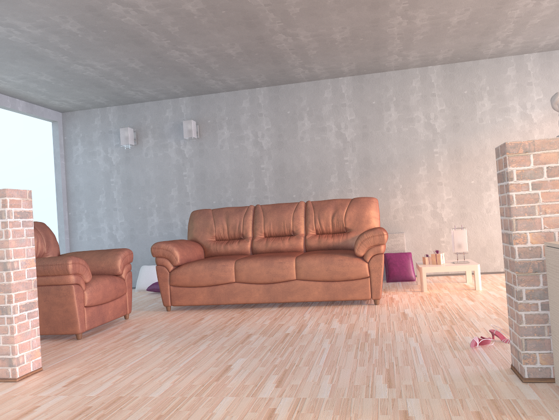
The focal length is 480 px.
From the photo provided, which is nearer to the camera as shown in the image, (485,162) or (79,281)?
(79,281)

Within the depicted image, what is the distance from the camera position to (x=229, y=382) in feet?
7.84

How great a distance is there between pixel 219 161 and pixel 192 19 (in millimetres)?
2459

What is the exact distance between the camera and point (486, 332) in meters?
3.00

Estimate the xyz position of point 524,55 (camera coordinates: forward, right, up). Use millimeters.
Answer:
(5509, 2786, 1755)

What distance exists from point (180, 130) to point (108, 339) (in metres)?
3.46

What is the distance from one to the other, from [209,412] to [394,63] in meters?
4.59

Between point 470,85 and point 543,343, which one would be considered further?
point 470,85

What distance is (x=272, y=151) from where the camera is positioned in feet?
20.0

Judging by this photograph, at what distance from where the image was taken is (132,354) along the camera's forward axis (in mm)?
3051

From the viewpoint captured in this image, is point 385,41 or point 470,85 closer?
point 385,41

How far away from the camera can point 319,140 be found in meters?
5.98

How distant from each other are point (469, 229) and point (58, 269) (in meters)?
4.35

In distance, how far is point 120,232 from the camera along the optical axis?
21.4 ft

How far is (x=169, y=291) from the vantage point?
14.8 ft

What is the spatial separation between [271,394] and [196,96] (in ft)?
15.9

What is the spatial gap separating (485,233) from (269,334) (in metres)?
3.36

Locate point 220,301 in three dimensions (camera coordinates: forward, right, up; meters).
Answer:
(4.41, -0.54, -0.83)

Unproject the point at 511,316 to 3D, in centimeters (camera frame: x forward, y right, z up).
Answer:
(225, 108, -50)

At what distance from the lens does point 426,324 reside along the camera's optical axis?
332cm

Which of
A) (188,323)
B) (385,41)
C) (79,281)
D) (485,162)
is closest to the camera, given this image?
(79,281)

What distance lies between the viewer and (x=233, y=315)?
4104 mm

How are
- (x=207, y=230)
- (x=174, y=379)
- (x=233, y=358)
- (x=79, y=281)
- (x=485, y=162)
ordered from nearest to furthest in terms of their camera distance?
(x=174, y=379) < (x=233, y=358) < (x=79, y=281) < (x=207, y=230) < (x=485, y=162)
